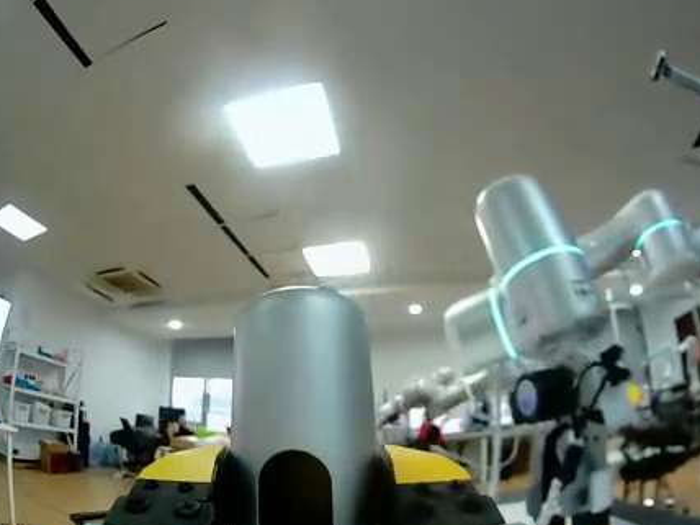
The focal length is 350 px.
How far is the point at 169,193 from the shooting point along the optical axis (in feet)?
8.178

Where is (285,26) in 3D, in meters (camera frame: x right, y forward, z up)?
(-0.285, 1.455, 1.219)

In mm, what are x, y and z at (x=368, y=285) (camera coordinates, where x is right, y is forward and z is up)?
(229, 4195, -275)

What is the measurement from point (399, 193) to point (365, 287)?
1694mm

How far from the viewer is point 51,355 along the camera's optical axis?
10.355ft

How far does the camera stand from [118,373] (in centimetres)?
435.2

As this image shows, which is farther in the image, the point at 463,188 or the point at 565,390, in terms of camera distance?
the point at 463,188

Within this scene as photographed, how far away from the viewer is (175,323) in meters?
4.819

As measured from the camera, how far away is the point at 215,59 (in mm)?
1561

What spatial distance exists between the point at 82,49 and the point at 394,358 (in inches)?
194.45

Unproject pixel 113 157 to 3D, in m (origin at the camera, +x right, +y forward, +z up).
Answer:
(-1.685, 2.026, 0.825)

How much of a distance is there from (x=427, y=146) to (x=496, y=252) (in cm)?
215.2

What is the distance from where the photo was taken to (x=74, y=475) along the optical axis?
251.3cm

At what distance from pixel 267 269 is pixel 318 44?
260.6 cm

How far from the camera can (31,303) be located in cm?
314.5

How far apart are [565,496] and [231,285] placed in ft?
13.724

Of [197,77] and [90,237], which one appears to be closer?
[197,77]

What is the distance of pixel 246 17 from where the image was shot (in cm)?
136.2

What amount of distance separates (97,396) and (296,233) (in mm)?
3931

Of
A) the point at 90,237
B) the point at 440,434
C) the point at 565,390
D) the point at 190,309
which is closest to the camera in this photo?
the point at 565,390

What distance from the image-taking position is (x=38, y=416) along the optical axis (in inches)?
102.30

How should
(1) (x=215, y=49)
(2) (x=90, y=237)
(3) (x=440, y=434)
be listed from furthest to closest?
(3) (x=440, y=434) > (2) (x=90, y=237) > (1) (x=215, y=49)

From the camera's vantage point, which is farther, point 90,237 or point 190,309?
point 190,309
